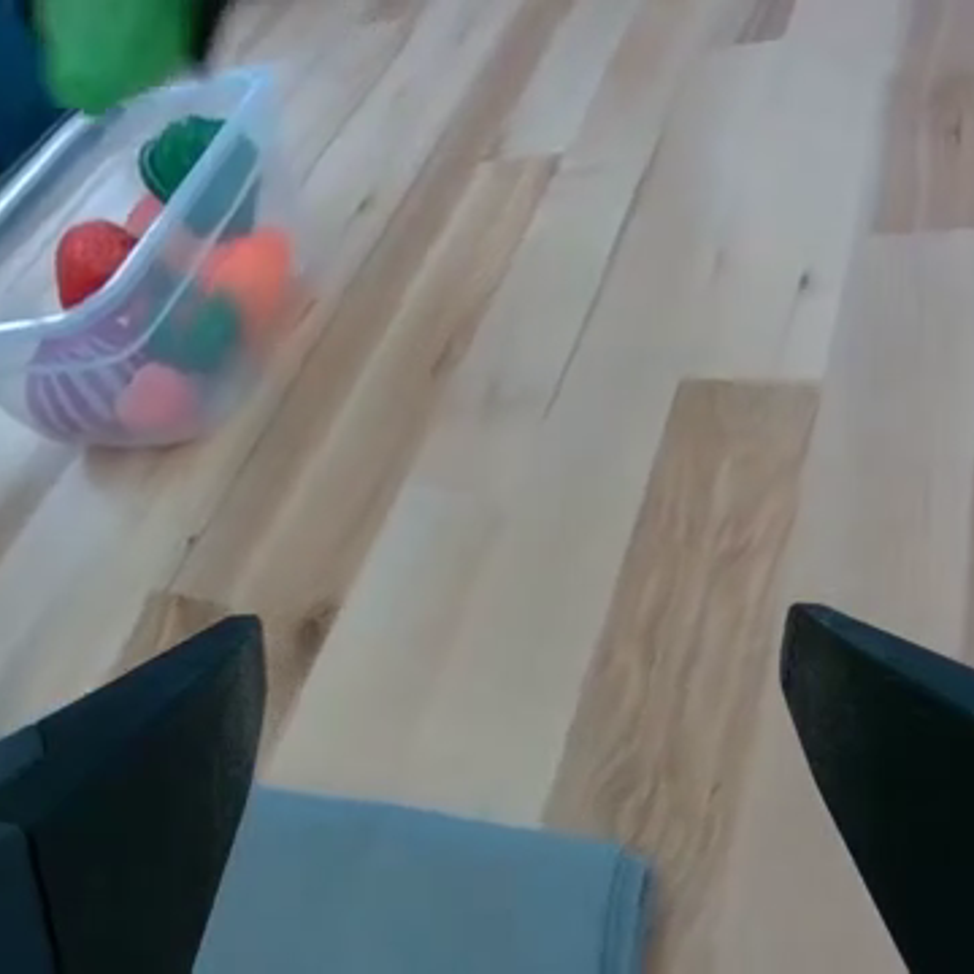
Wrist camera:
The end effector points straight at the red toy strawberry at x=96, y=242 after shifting 16.5 cm to the left and 2.9 cm up.
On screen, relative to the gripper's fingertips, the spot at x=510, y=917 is lower.
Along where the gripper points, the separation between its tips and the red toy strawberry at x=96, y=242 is 30.9 cm.
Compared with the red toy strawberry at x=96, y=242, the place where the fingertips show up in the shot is lower.
